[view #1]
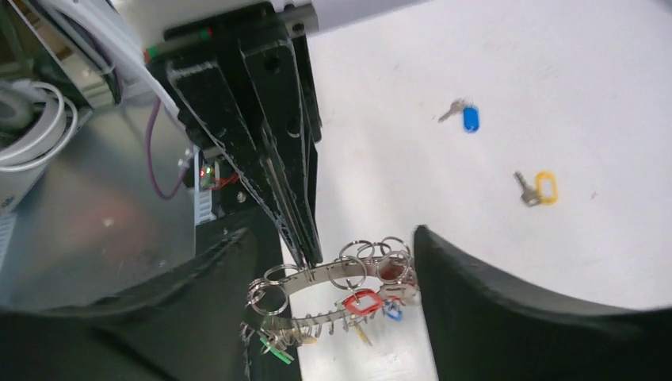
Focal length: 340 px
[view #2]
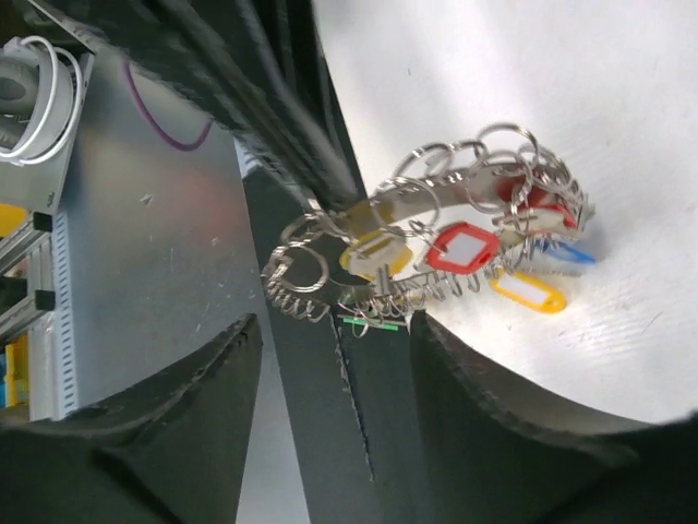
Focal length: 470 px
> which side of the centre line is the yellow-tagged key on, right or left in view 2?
right
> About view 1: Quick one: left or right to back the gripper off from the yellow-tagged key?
left
